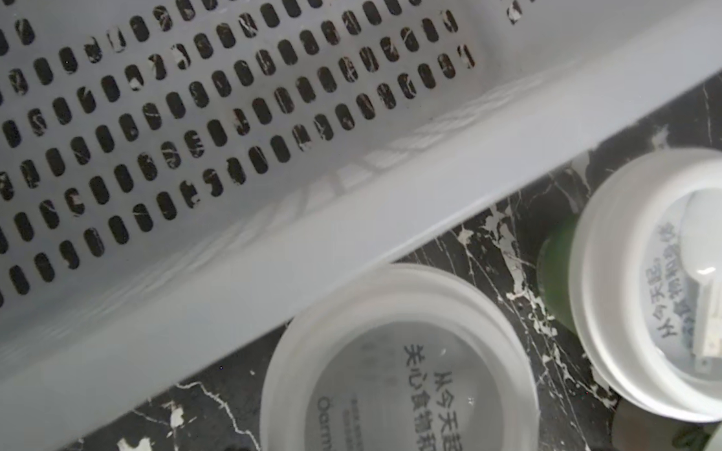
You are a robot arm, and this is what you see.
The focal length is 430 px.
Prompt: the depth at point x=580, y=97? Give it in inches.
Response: Close to 3.0 in.

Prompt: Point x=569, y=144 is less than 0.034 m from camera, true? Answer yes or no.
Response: No.

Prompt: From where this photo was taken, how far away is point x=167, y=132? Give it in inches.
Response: Depth: 7.1 in.

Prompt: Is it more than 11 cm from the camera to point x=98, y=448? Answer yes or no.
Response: Yes.

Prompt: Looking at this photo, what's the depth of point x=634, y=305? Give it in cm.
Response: Around 10.0 cm.

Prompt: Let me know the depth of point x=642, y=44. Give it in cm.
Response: Depth: 7.8 cm.

